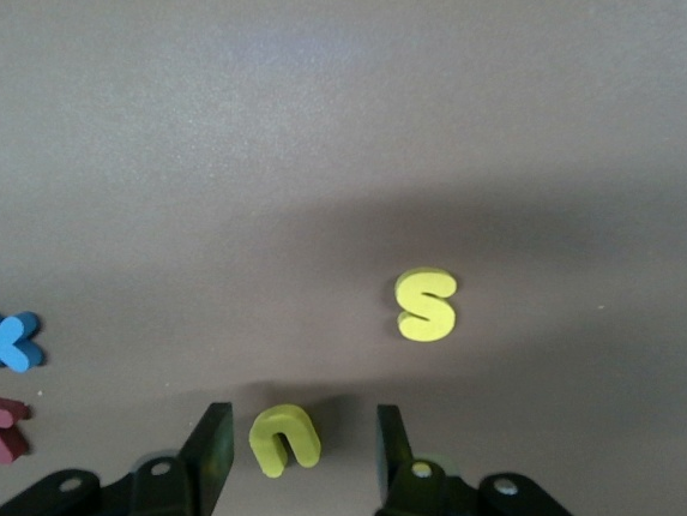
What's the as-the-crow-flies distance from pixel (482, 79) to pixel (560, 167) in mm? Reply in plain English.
Around 39 mm.
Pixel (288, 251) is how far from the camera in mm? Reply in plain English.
Pixel (288, 251) sits about 165 mm away.
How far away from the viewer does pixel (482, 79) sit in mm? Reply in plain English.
I'd say 151 mm.
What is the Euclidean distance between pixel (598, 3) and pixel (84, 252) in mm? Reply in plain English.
Around 194 mm, point to point.
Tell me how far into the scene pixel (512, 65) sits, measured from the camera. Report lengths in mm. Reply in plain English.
Looks like 150 mm.
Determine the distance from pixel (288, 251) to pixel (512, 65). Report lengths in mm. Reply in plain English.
It comes to 96 mm.
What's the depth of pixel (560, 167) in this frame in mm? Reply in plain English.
Approximately 154 mm.
